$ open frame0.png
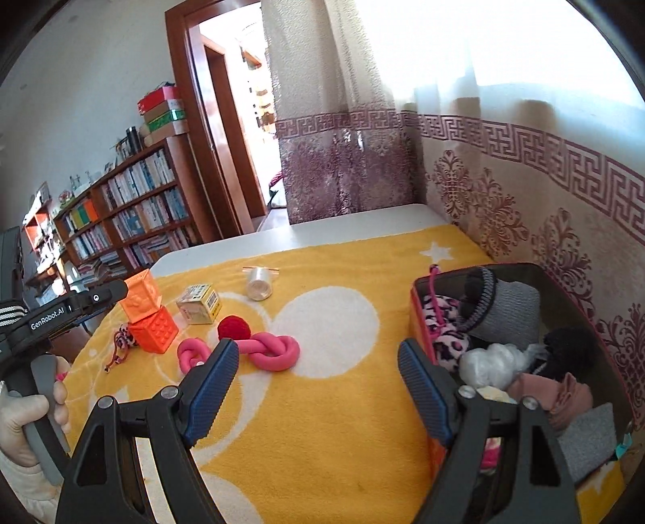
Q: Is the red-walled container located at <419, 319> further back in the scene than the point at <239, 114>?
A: nope
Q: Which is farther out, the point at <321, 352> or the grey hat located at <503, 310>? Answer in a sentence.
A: My answer is the point at <321, 352>.
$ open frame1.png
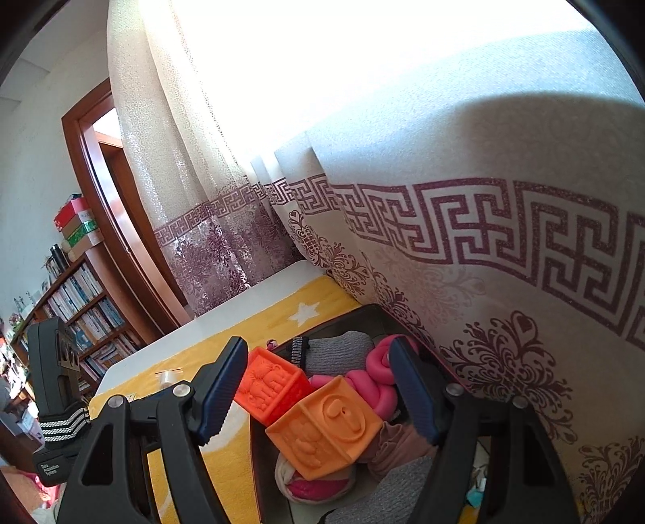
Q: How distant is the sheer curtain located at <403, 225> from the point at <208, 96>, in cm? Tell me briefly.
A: Around 61.2 centimetres, point to point.
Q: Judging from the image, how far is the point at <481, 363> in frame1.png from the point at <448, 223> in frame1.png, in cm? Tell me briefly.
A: Looks like 11.8 centimetres.
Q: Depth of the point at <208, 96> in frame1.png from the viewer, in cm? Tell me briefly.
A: Roughly 45.2 centimetres from the viewpoint.
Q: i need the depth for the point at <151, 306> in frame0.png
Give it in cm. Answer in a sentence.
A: I'd estimate 29.4 centimetres.
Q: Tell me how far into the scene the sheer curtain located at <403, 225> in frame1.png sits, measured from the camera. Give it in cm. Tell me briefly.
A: 13.7 centimetres, roughly.
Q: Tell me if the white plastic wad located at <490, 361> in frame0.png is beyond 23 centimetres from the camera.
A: nope
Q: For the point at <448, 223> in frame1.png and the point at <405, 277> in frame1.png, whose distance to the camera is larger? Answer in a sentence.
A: I think the point at <405, 277> in frame1.png.
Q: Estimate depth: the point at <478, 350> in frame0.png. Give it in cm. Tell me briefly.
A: 16.6 centimetres from the camera.
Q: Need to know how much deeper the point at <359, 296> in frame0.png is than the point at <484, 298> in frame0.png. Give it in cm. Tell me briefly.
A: About 16.0 centimetres.
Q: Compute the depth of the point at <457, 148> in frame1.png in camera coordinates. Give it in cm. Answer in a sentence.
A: It's 8.5 centimetres away.
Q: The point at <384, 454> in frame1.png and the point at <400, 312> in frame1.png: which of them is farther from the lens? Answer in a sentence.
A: I think the point at <400, 312> in frame1.png.
